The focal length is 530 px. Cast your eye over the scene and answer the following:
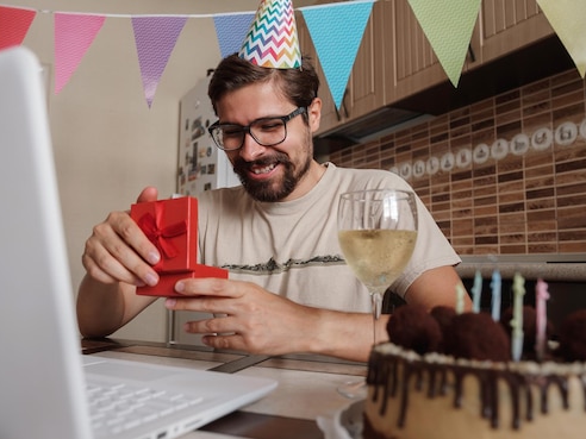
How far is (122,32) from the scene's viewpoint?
10.9 ft

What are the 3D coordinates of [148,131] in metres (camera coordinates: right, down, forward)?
(-0.94, -0.58, 3.40)

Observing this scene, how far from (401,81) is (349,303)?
54.1 inches

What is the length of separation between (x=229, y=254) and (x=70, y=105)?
7.13 ft

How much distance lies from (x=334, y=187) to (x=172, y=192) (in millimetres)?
2169

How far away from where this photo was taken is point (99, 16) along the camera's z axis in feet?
5.29

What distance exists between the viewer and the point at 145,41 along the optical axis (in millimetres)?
1672

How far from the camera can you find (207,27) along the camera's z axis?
3580 mm

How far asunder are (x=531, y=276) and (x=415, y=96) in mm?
994

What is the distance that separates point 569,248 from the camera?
1.95 m

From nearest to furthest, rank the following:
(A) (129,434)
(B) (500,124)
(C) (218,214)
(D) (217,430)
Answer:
(A) (129,434) → (D) (217,430) → (C) (218,214) → (B) (500,124)

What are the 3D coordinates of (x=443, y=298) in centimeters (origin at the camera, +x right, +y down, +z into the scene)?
(32, 17, 115)

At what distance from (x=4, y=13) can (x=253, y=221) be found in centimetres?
110

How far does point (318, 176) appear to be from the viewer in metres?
1.56

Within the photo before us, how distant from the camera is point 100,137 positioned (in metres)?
3.22

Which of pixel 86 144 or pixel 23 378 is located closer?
pixel 23 378

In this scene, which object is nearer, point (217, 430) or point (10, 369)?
point (10, 369)

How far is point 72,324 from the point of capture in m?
0.28

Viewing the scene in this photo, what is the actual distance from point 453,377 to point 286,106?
3.76 ft

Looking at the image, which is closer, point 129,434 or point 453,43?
point 129,434

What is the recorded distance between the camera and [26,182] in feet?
0.87

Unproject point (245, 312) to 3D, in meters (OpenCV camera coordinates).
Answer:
(-0.07, 0.14, 0.81)

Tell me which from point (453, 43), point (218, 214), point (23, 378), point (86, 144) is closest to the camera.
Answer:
point (23, 378)
